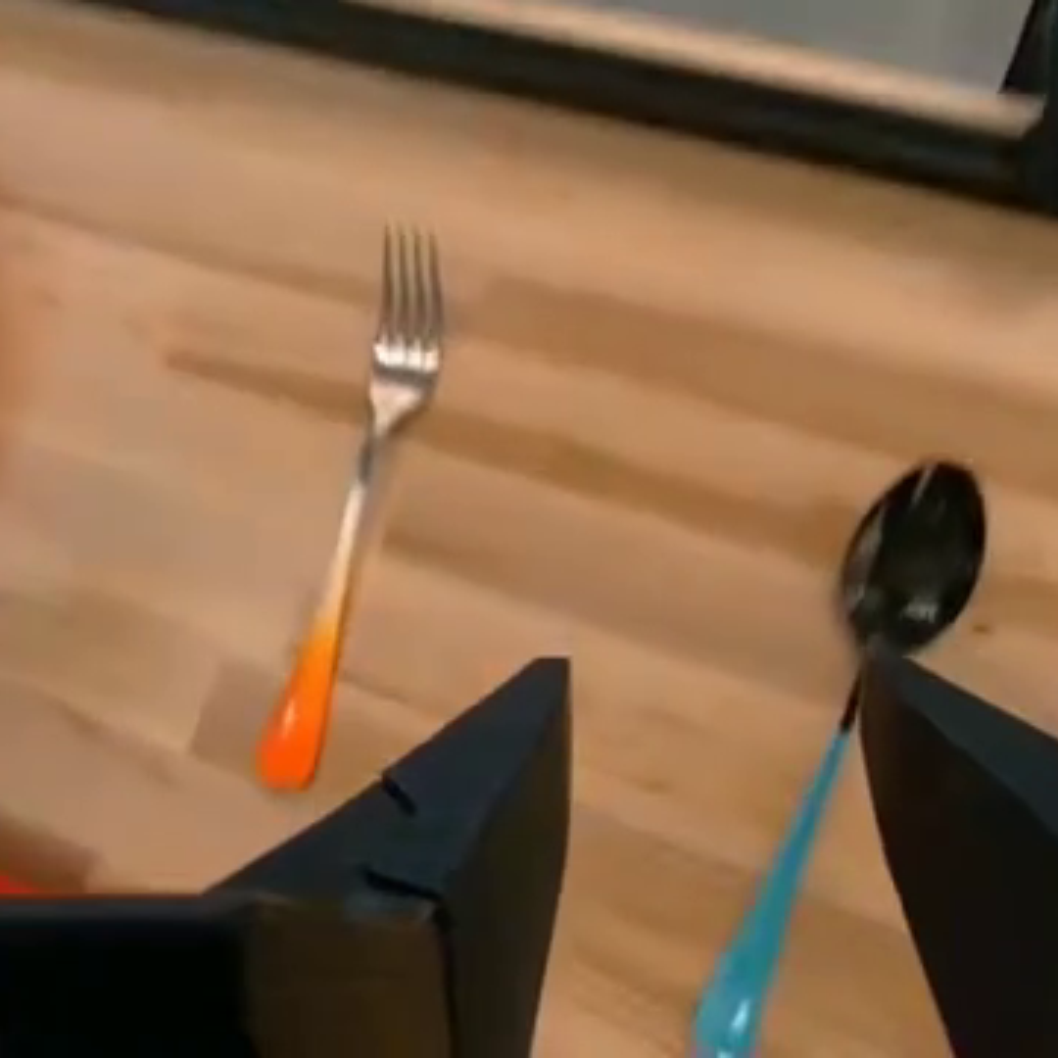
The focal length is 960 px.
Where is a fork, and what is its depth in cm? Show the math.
Pixel: (407, 348)
Opposite edges: (294, 788), (428, 237)
Apparent size = sqrt((428 - 294)^2 + (788 - 237)^2) = 567 px
Real size: about 21.2 cm
Distance from the camera = focal length * real size / apparent size = 960 * 21.2 / 567 = 35.9 cm
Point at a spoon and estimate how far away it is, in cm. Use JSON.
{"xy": [918, 548], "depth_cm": 31.7}
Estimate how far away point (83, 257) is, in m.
0.392
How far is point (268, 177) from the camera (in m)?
0.385
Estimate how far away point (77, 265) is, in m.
0.392
